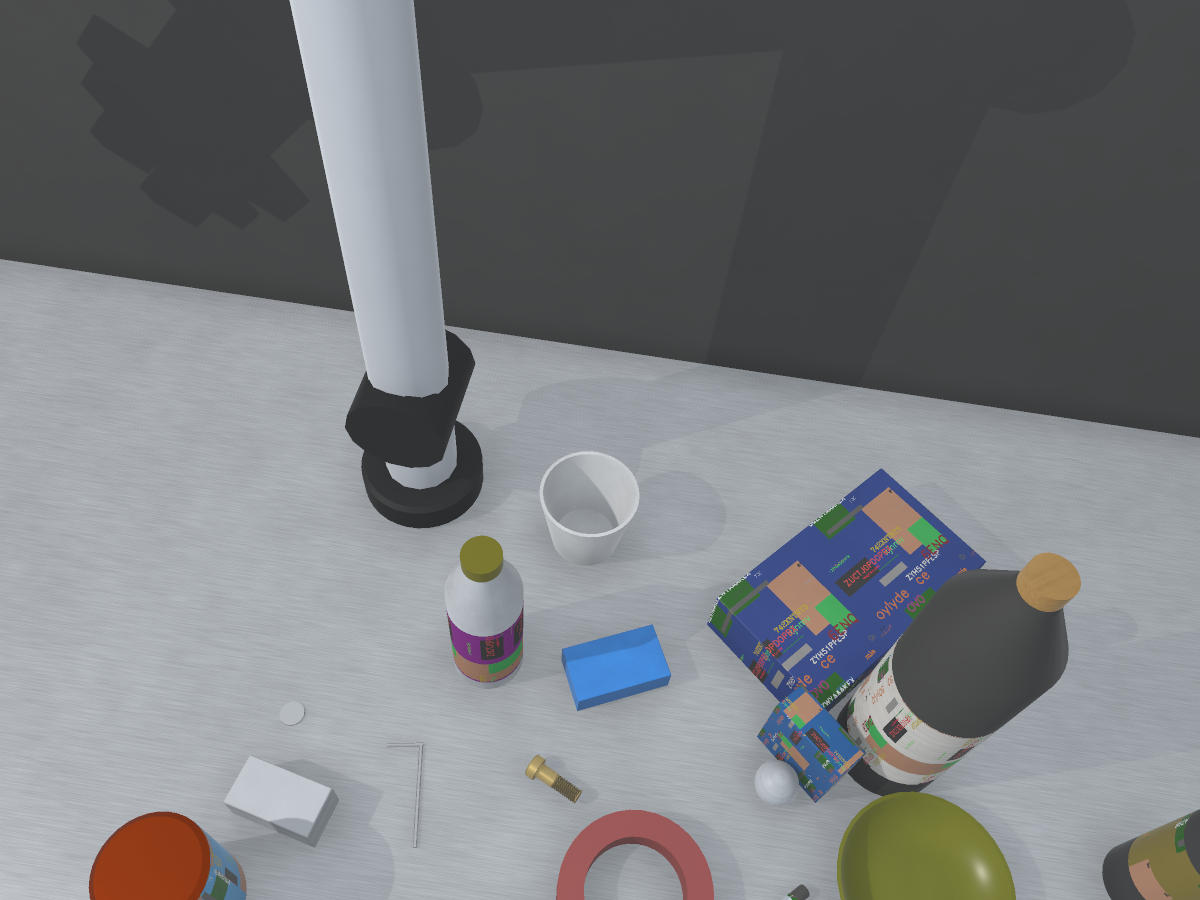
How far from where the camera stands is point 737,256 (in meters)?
0.901

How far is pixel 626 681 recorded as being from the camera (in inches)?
31.88

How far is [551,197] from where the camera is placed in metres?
0.873

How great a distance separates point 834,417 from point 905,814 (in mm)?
392

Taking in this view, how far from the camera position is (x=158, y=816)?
648 mm

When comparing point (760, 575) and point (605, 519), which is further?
point (605, 519)

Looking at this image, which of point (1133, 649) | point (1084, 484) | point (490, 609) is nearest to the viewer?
point (490, 609)

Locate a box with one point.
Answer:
[810, 742]

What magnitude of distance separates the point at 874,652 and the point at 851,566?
78 mm

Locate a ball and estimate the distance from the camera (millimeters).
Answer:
(776, 783), 763 millimeters

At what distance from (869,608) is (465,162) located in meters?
0.512

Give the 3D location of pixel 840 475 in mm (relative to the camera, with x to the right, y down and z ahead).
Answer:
(235, 25, 966)

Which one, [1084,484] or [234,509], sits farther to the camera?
[1084,484]

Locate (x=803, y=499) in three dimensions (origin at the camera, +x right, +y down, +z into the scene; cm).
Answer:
(19.5, 4.7, 94.8)

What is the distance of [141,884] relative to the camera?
0.625 metres

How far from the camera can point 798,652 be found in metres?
0.800

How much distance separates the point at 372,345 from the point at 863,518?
448mm

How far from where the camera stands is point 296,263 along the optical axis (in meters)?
0.990

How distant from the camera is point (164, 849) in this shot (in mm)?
638
